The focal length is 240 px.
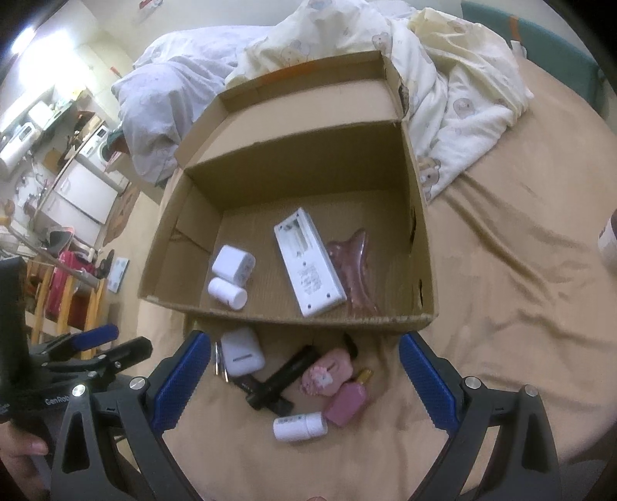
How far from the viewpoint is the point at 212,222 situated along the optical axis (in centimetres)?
33.8

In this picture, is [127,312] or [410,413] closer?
[410,413]

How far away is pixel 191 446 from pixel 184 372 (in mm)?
261

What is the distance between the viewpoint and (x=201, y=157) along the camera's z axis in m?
0.273

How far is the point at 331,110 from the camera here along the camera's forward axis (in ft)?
0.749

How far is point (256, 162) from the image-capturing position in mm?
261

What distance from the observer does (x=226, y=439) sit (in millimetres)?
212

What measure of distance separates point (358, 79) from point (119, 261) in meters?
1.864

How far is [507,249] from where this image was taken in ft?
0.626

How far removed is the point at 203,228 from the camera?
32.1cm

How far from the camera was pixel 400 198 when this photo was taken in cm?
26.6

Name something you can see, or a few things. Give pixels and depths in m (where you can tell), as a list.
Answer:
- white case (242, 352): 0.236 m
- white remote (309, 266): 0.250 m
- white charger plug (232, 263): 0.283 m
- open cardboard box (293, 318)
- pink scraper (353, 262): 0.249 m
- small white bottle (226, 293): 0.269 m

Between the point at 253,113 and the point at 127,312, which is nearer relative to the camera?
the point at 253,113

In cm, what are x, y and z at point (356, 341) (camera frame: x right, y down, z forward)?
(4.9, 7.2, 22.1)

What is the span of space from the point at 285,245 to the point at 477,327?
0.743 feet

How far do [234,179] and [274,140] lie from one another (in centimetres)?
9.0

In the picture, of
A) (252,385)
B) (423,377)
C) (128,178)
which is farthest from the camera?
(128,178)

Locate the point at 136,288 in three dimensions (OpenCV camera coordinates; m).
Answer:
(-1.027, 0.129, 1.160)
